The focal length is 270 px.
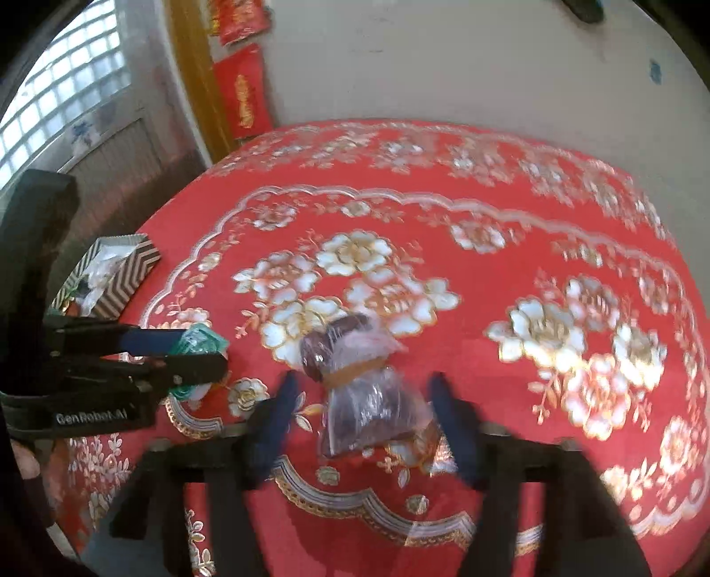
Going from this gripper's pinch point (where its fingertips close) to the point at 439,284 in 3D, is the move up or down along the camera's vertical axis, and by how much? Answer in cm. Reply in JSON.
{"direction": "up", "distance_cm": 5.2}

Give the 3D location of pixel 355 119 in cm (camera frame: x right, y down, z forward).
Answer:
(-1.5, -39.9, 48.8)

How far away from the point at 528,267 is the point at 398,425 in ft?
0.525

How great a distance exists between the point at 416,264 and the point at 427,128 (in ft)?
1.167

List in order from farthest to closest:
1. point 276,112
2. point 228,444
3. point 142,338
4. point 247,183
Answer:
1. point 276,112
2. point 247,183
3. point 142,338
4. point 228,444

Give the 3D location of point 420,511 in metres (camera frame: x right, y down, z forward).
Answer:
(0.029, 0.101, 0.104)

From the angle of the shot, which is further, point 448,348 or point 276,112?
point 276,112

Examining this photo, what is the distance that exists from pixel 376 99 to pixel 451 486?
0.615 m

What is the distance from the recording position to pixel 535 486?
98 mm

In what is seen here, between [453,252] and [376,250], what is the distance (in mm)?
62

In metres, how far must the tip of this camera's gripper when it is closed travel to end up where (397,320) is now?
0.057

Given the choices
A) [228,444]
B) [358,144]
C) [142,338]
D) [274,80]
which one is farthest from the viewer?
[274,80]

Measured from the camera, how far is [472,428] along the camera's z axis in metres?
0.076

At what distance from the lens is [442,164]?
0.997 ft

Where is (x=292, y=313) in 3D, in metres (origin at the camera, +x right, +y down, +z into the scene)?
(-0.049, 0.006, 0.188)

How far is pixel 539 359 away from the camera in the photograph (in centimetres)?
14.2

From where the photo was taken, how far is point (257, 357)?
0.170 metres

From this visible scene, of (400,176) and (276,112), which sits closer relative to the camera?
(400,176)

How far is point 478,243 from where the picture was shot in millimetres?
210

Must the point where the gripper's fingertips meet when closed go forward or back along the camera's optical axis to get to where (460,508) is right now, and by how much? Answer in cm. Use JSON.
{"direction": "back", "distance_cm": 2.8}

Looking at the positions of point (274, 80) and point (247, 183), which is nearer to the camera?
point (247, 183)

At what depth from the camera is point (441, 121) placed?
17.08 inches

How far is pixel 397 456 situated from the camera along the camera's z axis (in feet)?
0.406

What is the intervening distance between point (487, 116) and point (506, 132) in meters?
0.047

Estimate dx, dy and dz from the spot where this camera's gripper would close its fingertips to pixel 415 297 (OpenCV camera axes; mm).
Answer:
(35, -42, 55)

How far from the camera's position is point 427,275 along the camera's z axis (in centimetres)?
19.4

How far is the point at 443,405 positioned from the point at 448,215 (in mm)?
193
